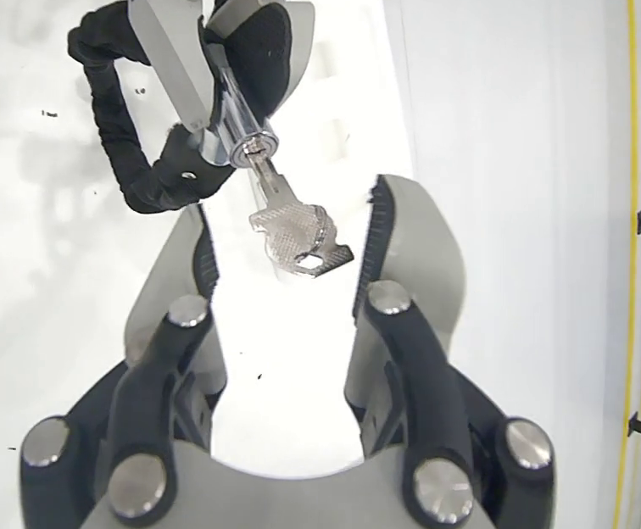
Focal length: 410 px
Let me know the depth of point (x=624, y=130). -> about 2183 millimeters
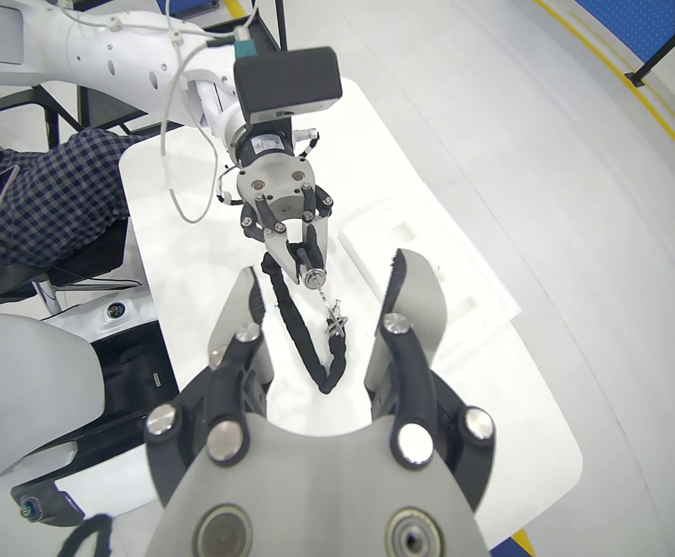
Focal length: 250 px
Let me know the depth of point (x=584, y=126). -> about 1394 millimeters
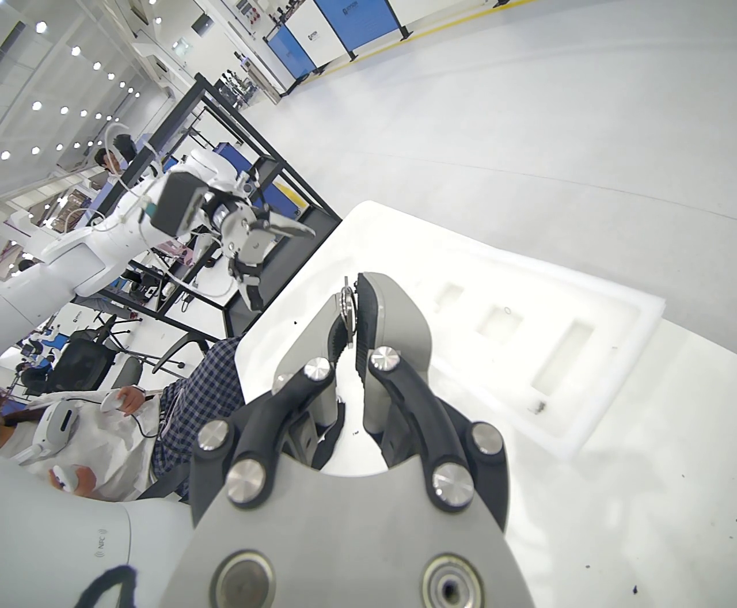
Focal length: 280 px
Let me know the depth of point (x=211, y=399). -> about 770 millimeters
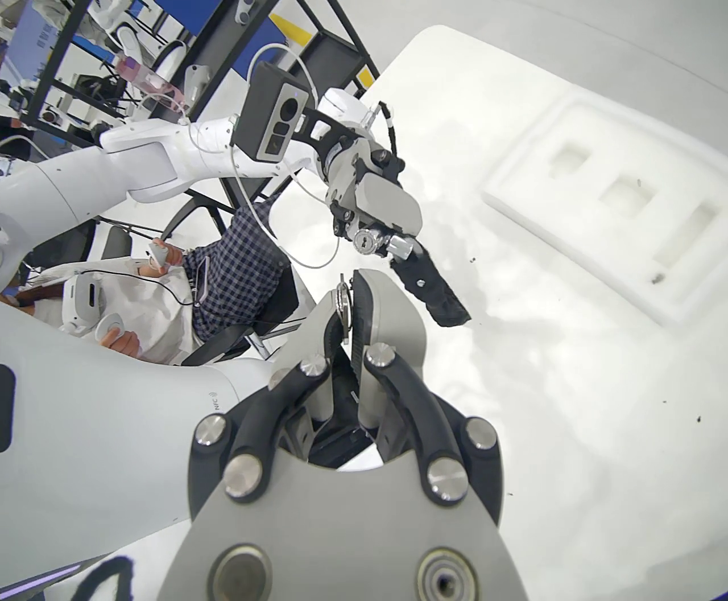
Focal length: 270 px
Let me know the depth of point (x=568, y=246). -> about 357 millimeters
